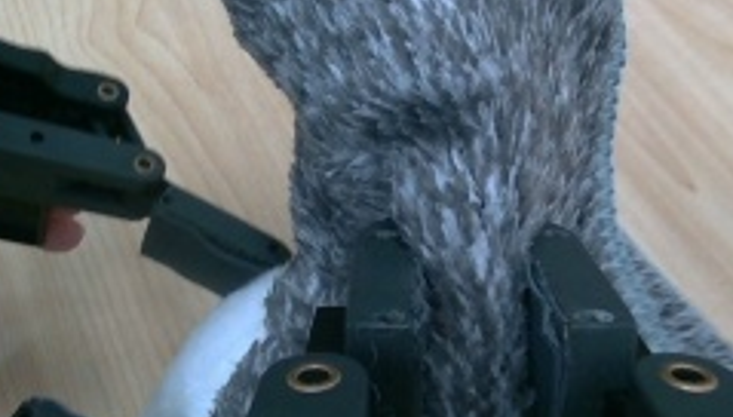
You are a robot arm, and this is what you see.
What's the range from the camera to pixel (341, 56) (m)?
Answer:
0.098
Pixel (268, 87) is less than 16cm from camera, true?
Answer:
No
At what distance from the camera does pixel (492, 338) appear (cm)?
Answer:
8.6
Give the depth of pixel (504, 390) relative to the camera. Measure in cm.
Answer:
8.6
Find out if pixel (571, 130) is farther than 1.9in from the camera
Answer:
Yes
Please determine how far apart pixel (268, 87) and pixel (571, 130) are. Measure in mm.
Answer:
216
